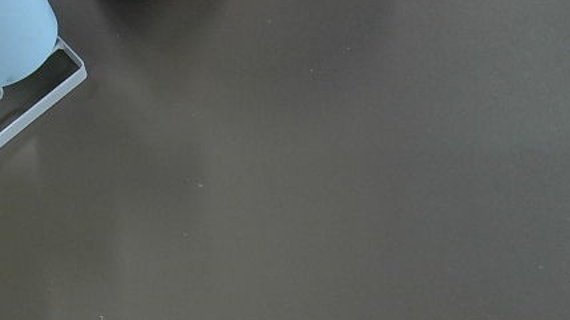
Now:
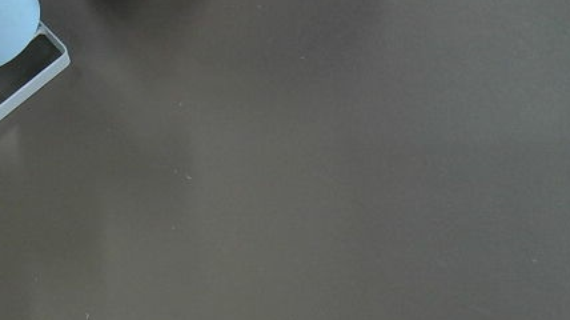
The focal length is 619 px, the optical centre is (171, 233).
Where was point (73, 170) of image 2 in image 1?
[89, 178]
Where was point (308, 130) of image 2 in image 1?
[316, 140]
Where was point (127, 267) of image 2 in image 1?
[140, 272]
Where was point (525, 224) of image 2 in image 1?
[531, 232]
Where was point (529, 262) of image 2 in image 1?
[535, 269]
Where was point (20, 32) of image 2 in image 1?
[39, 48]
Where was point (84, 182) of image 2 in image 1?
[100, 190]
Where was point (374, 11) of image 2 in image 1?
[383, 24]
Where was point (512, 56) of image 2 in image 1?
[518, 67]
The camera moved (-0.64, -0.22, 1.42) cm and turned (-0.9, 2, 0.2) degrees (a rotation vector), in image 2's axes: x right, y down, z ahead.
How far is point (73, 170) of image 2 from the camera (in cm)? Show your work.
Match in image 1: (89, 178)
Lens distortion: small
With the camera's turn undone = (89, 178) rotated by (0.9, -2, -0.2) degrees = (67, 168)
Shift in x = 67 - 73 = -6 px, too small to triangulate
Depth: about 41.1 cm
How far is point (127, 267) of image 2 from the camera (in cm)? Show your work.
Match in image 1: (140, 272)
Lens distortion: small
With the camera's turn undone = (140, 272) rotated by (0.9, -2, -0.2) degrees = (118, 262)
Shift in x = 118 - 127 = -9 px, too small to triangulate
Depth: about 39.4 cm
